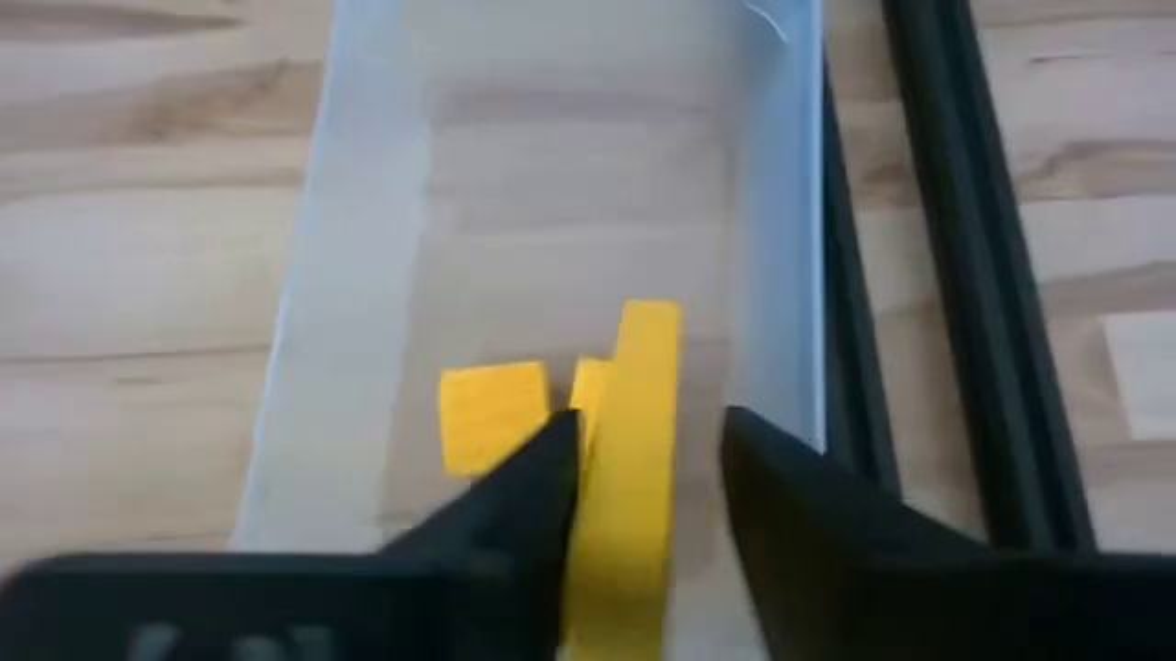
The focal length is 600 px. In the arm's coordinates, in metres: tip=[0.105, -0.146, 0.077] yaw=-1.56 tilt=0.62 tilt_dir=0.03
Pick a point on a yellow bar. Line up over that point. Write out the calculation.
Yellow bar: pixel (625, 478)
Going straight down, the gripper lands at: (653, 437)
Offset right in the image: about -0.005 m
Offset up in the image: about -0.008 m
Image right, in the arm's axes = (cos(yaw), sin(yaw)) = (cos(-1.56), sin(-1.56)) = (0.011, -1.000)
Image up, in the arm's axes = (-sin(yaw), cos(yaw)) = (1.000, 0.011)
Move = offset right * image right + offset up * image up = -0.005 * (0.011, -1.000) + (-0.008) * (1.000, 0.011) = (-0.008, 0.005) m
New position = tip + move = (0.105, -0.146) + (-0.008, 0.005) = (0.097, -0.141) m
Distance to move = sqrt((-0.008)^2 + 0.005^2) = 0.009 m
Lined up before the move (within 0.02 m)? 0.009 < 0.02, so yes
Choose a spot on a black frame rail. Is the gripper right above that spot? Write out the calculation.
Black frame rail: pixel (956, 276)
Going straight down, the gripper lands at: (653, 437)
Offset right in the image: about 0.106 m
Offset up in the image: about 0.059 m
Image right, in the arm's axes = (cos(yaw), sin(yaw)) = (cos(-1.56), sin(-1.56)) = (0.011, -1.000)
Image up, in the arm's axes = (-sin(yaw), cos(yaw)) = (1.000, 0.011)
Move = offset right * image right + offset up * image up = 0.106 * (0.011, -1.000) + 0.059 * (1.000, 0.011) = (0.060, -0.105) m
New position = tip + move = (0.105, -0.146) + (0.060, -0.105) = (0.165, -0.251) m
Distance to move = sqrt(0.060^2 + (-0.105)^2) = 0.121 m
Lined up (within 0.02 m)? 0.121 >= 0.02, so no
